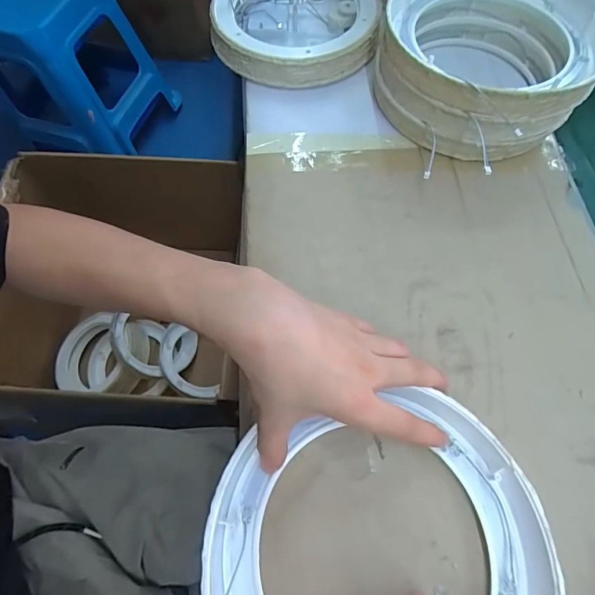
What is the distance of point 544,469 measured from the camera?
33.0 cm

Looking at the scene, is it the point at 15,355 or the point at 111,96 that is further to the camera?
the point at 111,96

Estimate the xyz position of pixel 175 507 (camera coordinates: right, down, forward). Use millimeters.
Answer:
(-108, 181, 392)

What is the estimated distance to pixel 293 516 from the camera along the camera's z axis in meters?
0.32

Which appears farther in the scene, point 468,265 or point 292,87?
point 292,87

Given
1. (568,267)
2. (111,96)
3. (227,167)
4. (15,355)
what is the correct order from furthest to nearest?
(111,96)
(15,355)
(227,167)
(568,267)

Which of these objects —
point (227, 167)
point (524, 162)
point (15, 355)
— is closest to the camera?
point (524, 162)

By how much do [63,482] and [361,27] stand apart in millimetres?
562

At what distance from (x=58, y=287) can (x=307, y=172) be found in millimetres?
255

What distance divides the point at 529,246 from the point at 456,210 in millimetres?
72

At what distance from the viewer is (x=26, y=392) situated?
666 millimetres

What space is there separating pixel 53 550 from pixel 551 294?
0.49 meters

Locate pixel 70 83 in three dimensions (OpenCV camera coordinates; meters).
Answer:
(-0.637, -0.600, 1.056)

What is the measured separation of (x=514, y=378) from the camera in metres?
0.35

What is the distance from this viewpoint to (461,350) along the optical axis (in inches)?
14.07

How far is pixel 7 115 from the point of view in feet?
5.17

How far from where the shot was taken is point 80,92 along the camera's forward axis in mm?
1080

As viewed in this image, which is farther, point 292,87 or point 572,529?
point 292,87

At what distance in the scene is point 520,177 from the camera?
1.339ft

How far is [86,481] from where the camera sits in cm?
39.6

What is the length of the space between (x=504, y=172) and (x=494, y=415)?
0.24m

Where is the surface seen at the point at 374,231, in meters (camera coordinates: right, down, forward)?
(0.075, -0.066, 0.393)

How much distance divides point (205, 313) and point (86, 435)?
0.32 metres
